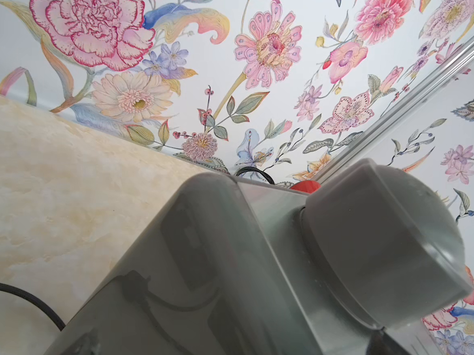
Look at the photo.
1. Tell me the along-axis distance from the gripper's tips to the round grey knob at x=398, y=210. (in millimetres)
36 mm
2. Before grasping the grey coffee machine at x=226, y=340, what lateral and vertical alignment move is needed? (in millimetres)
3 mm to the left, 0 mm up
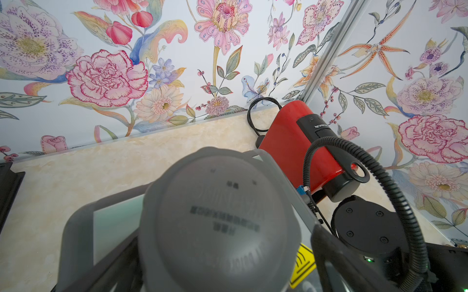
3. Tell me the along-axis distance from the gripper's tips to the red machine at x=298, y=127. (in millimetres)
253 mm
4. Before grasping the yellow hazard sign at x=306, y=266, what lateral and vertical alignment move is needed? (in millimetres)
47 mm to the right, 24 mm down
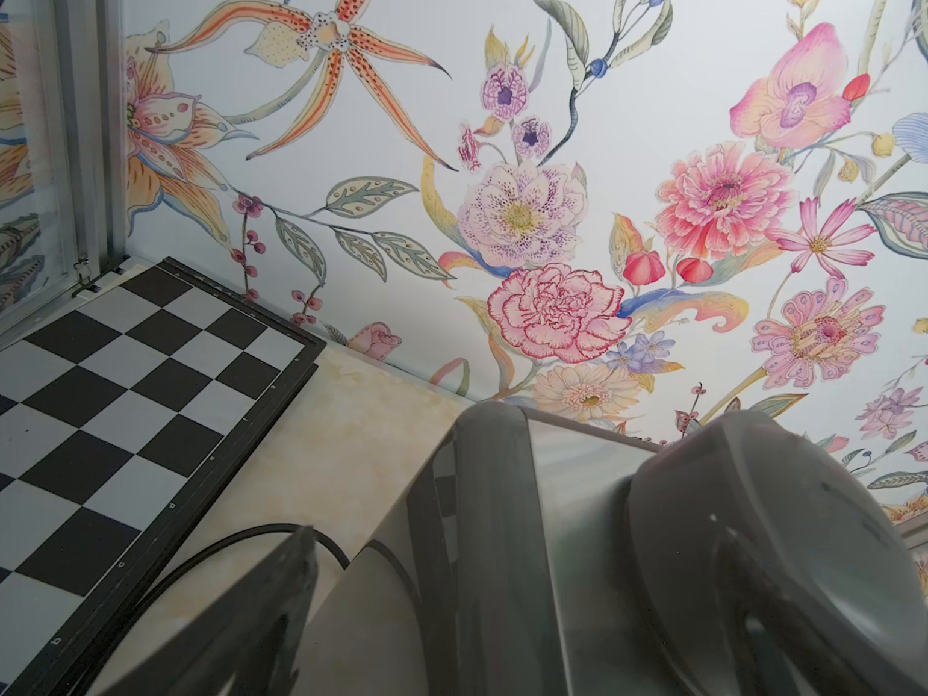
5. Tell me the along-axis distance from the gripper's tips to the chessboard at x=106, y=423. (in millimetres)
151 mm
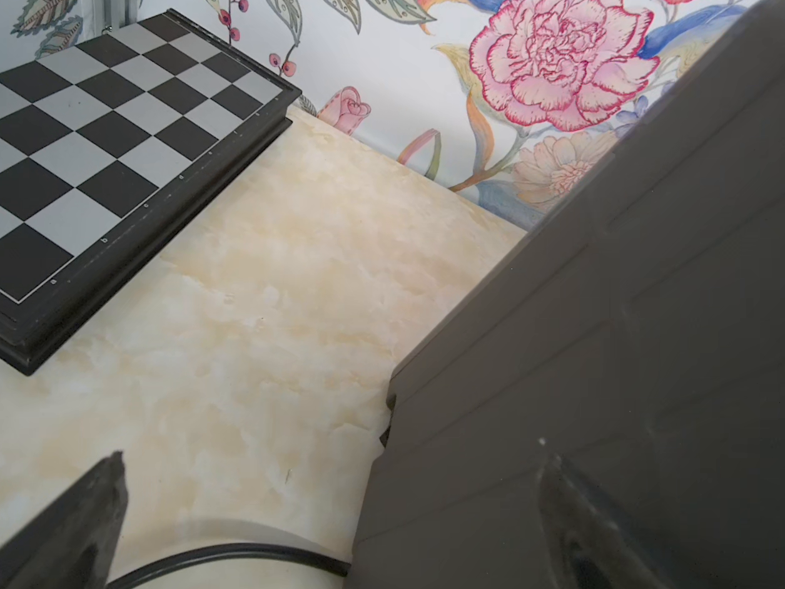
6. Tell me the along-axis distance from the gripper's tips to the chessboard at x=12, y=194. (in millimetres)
169 mm
